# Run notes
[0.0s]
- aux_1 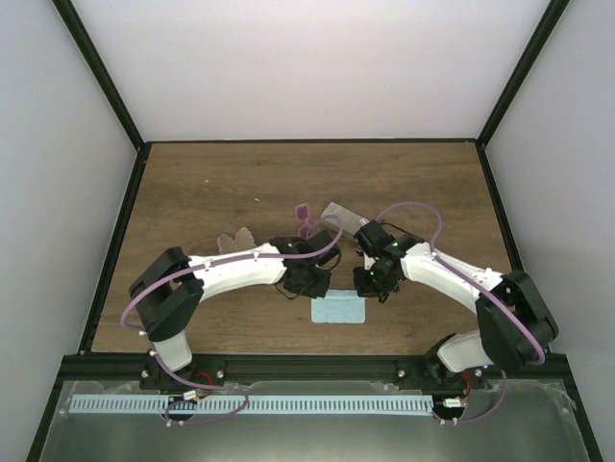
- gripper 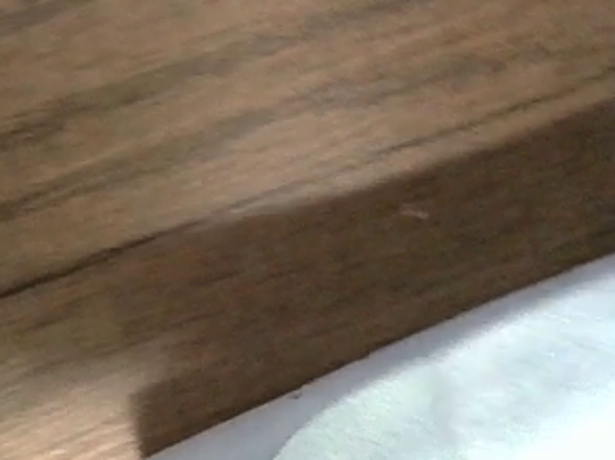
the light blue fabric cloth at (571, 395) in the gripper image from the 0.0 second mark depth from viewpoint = 12.1 cm.
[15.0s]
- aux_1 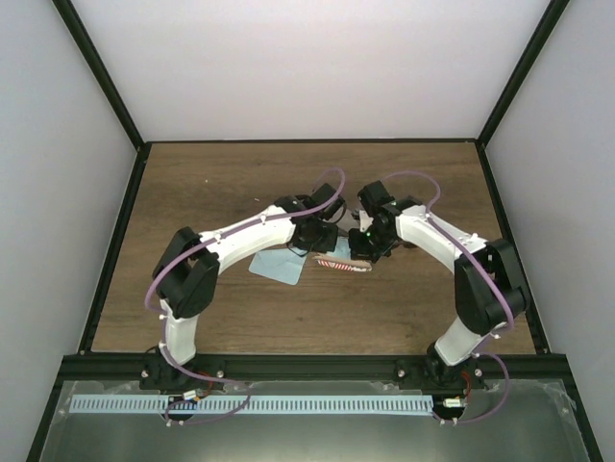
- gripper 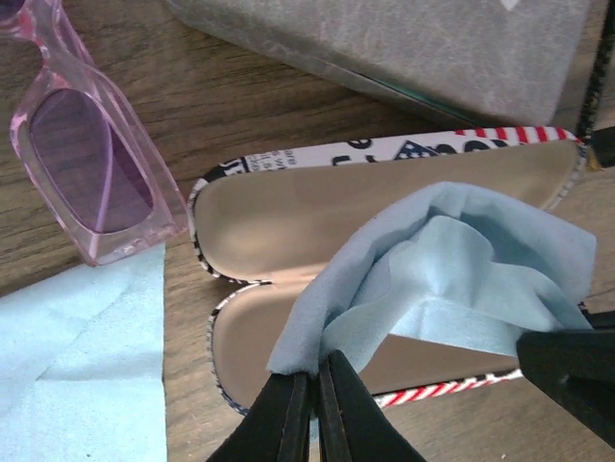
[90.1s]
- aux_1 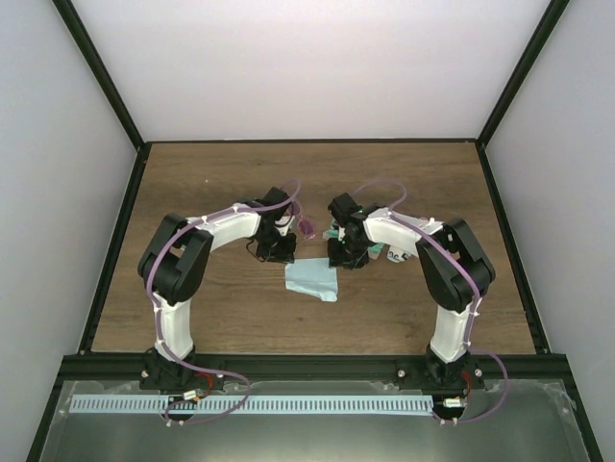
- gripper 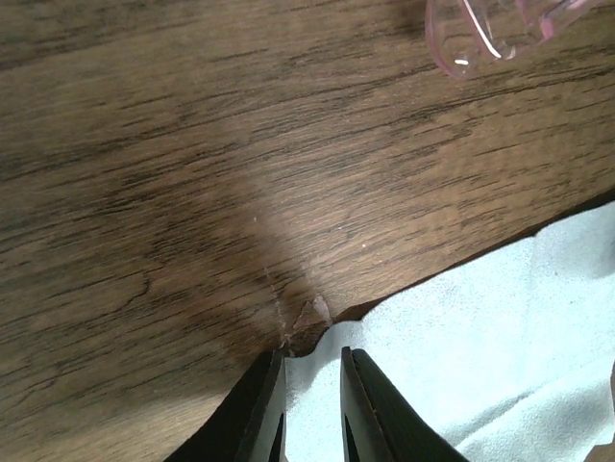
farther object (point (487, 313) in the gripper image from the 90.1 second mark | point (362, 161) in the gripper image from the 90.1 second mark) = Point (487, 313) in the gripper image from the 90.1 second mark.
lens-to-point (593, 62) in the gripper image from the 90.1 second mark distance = 9.5 cm.
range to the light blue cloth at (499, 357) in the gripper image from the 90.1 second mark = 12.8 cm.
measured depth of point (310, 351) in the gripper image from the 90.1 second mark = 9.8 cm.
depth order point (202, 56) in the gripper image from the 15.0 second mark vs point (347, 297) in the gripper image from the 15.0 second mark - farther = Point (202, 56) in the gripper image from the 15.0 second mark.
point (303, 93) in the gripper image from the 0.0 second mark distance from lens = 12.6 cm.
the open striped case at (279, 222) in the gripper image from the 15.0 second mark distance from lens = 14.2 cm.
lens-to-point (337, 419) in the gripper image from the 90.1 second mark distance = 11.0 cm.
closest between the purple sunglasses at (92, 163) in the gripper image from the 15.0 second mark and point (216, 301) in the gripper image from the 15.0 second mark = The purple sunglasses at (92, 163) in the gripper image from the 15.0 second mark.
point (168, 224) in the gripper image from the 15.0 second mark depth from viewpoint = 14.2 cm.
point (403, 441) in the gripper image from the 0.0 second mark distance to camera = 12.3 cm.
